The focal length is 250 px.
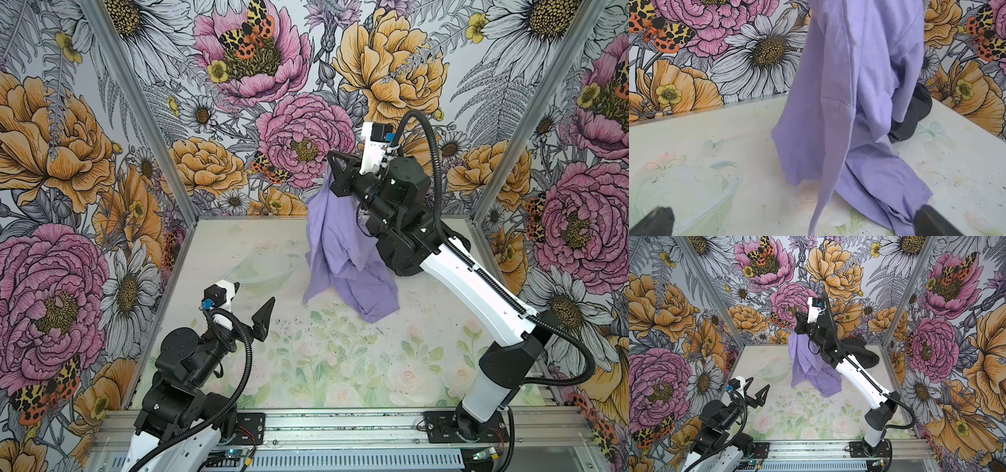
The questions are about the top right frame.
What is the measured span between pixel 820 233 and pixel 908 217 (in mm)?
155

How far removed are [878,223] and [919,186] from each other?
0.116 m

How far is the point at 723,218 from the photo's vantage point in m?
0.437

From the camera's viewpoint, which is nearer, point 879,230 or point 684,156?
point 879,230

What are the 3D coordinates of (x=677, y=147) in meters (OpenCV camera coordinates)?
(-0.311, 0.058, 0.539)

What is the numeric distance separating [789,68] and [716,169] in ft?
1.218

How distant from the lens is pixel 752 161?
0.541 m

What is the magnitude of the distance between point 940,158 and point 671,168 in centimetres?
59.9

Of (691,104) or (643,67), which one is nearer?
(643,67)

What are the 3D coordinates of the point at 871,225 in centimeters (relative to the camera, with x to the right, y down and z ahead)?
(9.0, 17.0, 47.6)

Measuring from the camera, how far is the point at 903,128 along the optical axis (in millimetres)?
661

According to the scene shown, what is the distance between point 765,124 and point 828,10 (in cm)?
43.3

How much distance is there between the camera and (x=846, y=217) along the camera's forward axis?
1.579ft

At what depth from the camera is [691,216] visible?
16.92 inches

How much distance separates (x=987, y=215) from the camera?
537 mm

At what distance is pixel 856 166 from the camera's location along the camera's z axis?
19.41 inches

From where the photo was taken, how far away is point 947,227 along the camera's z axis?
0.300ft

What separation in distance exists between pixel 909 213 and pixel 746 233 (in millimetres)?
283

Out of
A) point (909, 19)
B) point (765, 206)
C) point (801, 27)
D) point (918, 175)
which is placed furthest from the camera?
point (801, 27)

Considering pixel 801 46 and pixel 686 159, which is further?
pixel 801 46

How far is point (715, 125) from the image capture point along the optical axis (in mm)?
611

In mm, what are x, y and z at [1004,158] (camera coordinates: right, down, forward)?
(452, 85, 680)

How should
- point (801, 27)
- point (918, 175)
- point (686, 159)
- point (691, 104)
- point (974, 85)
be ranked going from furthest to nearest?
1. point (974, 85)
2. point (801, 27)
3. point (691, 104)
4. point (918, 175)
5. point (686, 159)
